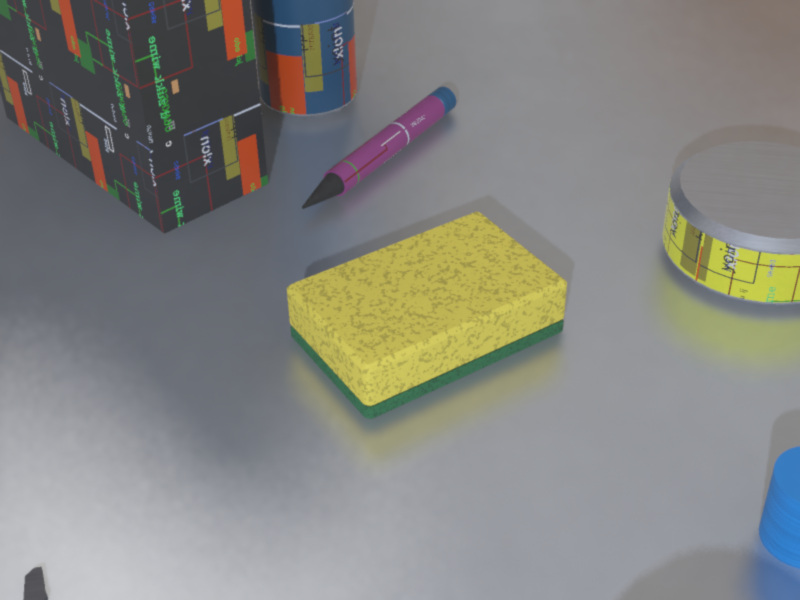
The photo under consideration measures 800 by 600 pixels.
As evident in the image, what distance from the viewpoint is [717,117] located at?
2.096 ft

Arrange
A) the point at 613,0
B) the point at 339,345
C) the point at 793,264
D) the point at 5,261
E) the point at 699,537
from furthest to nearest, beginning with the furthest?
the point at 613,0 → the point at 5,261 → the point at 793,264 → the point at 339,345 → the point at 699,537

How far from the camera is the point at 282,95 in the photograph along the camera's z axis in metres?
0.635

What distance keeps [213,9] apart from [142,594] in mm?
255

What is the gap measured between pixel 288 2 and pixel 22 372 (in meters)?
0.231

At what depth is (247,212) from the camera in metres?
0.576

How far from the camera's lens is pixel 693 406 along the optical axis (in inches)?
18.38

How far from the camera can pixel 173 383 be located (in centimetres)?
48.2

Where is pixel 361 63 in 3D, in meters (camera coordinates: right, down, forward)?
(-0.022, -0.136, 0.693)

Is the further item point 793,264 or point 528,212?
point 528,212

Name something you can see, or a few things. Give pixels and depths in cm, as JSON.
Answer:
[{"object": "marker", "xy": [383, 146], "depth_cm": 59.9}]

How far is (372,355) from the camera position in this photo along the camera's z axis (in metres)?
0.452

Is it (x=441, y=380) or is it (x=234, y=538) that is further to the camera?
(x=441, y=380)

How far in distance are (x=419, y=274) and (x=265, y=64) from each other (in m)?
0.196

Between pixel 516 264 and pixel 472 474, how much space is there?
9.8 centimetres

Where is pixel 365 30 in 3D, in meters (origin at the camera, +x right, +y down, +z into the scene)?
(-0.021, -0.162, 0.726)

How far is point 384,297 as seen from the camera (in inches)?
18.88

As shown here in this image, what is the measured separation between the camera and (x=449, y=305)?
0.475 metres
